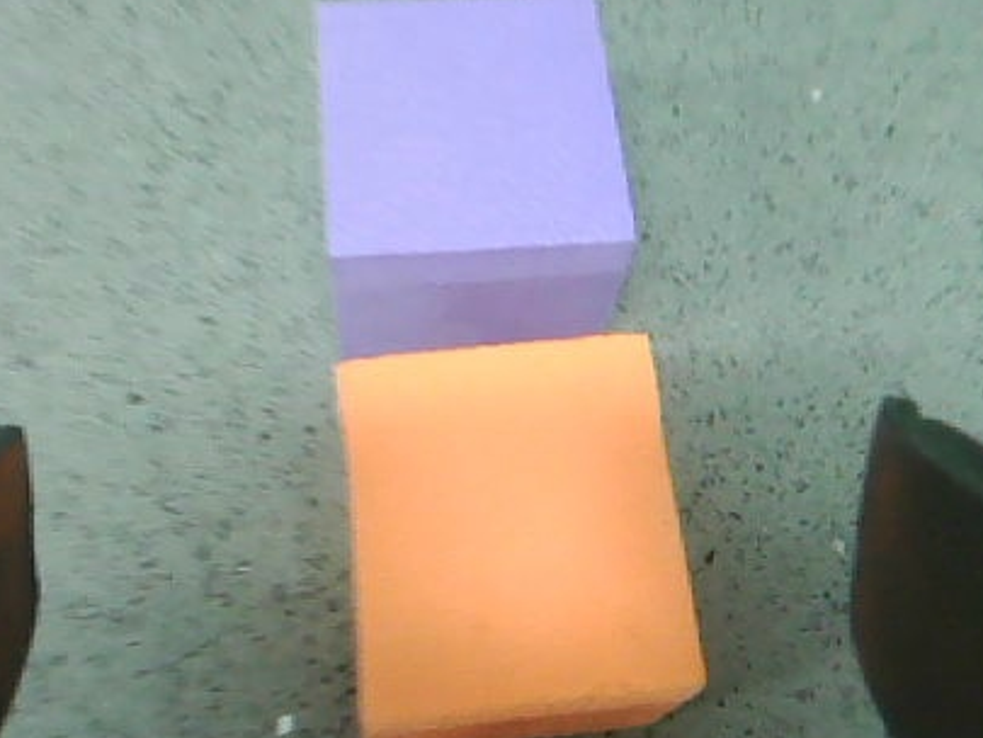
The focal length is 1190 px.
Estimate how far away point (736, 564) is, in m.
0.260
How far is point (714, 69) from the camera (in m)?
0.320
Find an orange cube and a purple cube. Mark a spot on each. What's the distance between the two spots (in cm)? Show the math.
Orange cube: at (525, 605), depth ≈ 19.7 cm
Purple cube: at (481, 229), depth ≈ 22.9 cm
Difference in the image plane ≈ 6.2 cm
Depth difference = 22.9 - 19.7 = 3.2 cm
Distance = sqrt(difference in the image plane^2 + depth difference^2) = sqrt(6.2^2 + 3.2^2) = 7.0 cm
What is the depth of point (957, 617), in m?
0.087
